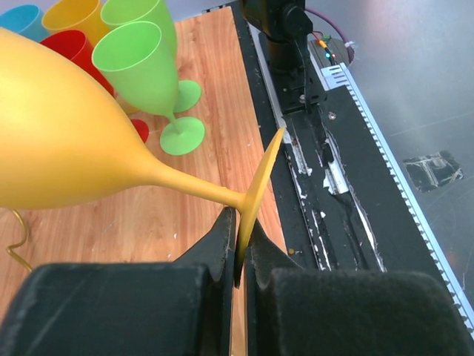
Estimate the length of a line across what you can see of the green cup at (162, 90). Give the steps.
Physical span ≈ 18.2 cm
Opposite edges: (113, 30), (202, 139)
Span in the image = √((202 - 113)² + (139 - 30)²) = 141 px
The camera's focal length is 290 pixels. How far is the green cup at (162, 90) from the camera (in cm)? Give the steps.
Depth = focal length × physical span / span in the image = 290 × 18.2 / 141 = 37.4 cm
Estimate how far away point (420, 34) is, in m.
0.460
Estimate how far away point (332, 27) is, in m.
0.508
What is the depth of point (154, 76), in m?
0.316
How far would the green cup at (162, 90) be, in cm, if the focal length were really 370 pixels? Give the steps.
Depth = focal length × physical span / span in the image = 370 × 18.2 / 141 = 47.8 cm
